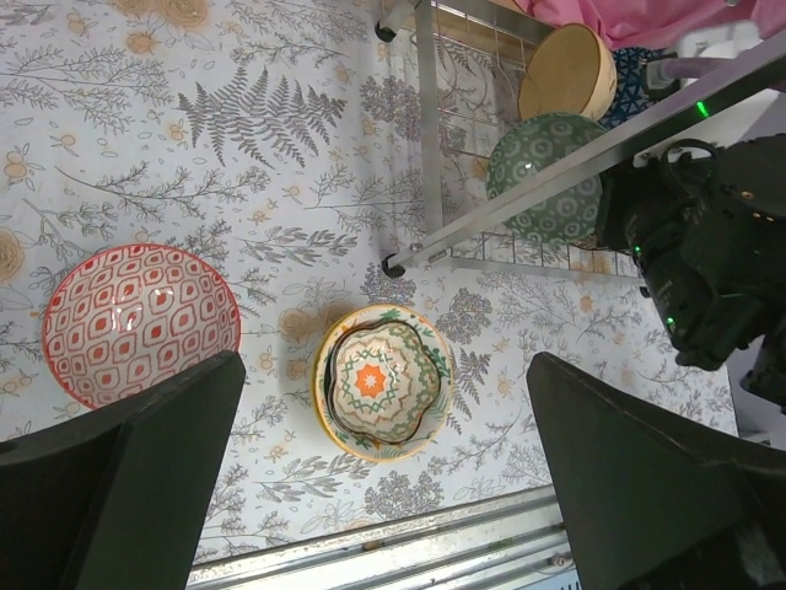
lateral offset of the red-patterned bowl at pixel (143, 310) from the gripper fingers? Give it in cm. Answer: About 18.6 centimetres left, I think.
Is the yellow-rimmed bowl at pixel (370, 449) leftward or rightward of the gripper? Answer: It's left for the yellow-rimmed bowl at pixel (370, 449).
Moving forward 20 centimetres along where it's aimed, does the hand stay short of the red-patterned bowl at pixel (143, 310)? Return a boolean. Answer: False
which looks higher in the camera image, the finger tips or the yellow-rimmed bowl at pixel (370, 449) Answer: In the camera image, the finger tips appear higher than the yellow-rimmed bowl at pixel (370, 449).
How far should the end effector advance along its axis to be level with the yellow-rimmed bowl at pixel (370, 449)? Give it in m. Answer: 0.068 metres ahead.
